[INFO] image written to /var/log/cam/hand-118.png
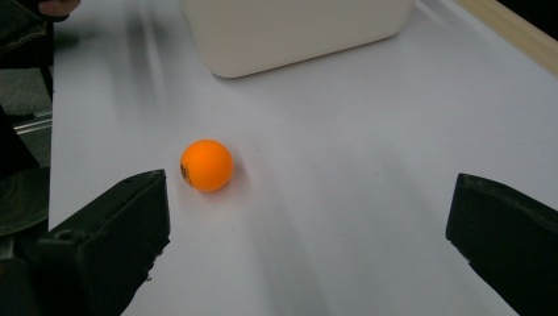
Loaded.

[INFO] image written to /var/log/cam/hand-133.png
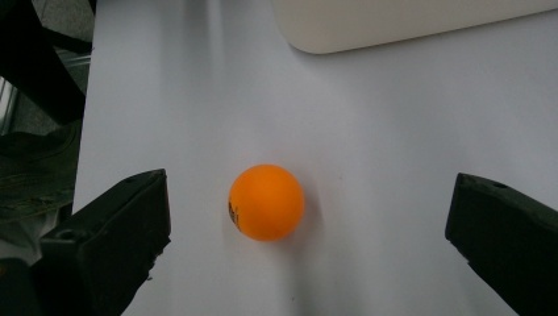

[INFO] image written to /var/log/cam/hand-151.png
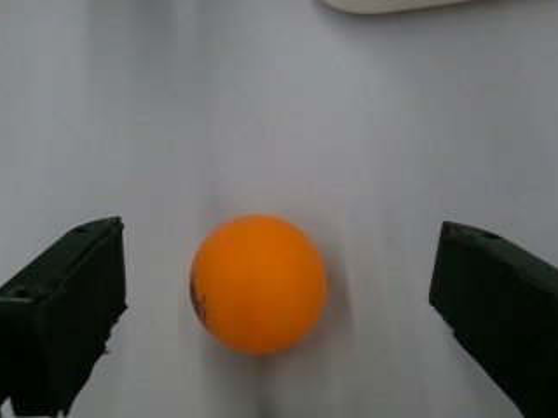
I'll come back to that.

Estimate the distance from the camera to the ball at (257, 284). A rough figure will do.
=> Around 10 centimetres
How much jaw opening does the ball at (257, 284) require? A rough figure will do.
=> Around 4 centimetres
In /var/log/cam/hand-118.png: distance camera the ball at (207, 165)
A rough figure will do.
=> Around 21 centimetres
